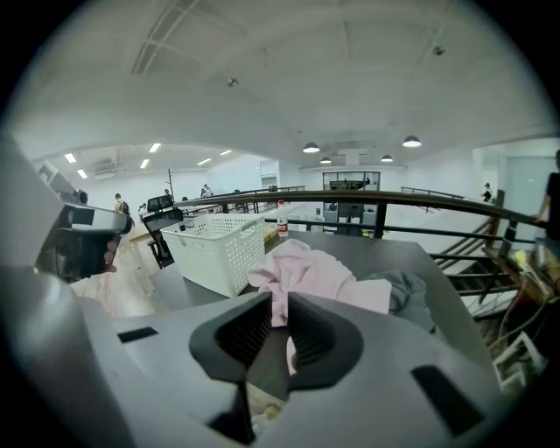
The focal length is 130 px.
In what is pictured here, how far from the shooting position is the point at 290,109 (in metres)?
3.128

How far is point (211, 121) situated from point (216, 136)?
1.161ft

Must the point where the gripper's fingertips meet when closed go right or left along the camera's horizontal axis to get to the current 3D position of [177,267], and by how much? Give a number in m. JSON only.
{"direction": "left", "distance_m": 0.497}

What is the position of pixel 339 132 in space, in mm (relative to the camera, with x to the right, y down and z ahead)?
(2197, -3590, 4195)

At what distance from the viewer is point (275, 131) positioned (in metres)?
4.088

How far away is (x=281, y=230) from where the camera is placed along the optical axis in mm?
817

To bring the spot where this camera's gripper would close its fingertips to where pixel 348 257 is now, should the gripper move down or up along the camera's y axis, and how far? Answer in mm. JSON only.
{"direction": "down", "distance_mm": 86}

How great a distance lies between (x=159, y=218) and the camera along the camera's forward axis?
4.366 feet

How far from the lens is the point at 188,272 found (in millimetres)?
413

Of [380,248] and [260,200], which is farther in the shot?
[260,200]

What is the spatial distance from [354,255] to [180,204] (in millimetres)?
2306

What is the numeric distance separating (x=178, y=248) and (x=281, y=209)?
56.6 cm

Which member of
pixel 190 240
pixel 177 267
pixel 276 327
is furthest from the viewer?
pixel 177 267

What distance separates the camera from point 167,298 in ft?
1.097

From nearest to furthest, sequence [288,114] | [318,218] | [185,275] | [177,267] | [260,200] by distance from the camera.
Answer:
[185,275], [177,267], [260,200], [288,114], [318,218]

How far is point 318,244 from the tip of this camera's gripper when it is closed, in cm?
62.3

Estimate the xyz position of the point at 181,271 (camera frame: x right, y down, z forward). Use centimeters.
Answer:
(-40.1, 18.2, 44.2)

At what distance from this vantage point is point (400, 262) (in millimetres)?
440

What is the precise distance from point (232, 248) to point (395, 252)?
2.326 feet

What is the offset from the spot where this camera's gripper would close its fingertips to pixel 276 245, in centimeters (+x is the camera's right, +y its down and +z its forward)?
(-1.8, 5.2, 61.2)

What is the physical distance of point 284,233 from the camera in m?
0.820

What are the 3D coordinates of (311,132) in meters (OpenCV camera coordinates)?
(1.159, -3.583, 4.356)

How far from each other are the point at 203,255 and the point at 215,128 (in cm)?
332.0

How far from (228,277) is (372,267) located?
51.8cm

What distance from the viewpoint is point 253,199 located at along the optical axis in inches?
43.96

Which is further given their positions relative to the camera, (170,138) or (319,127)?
(319,127)
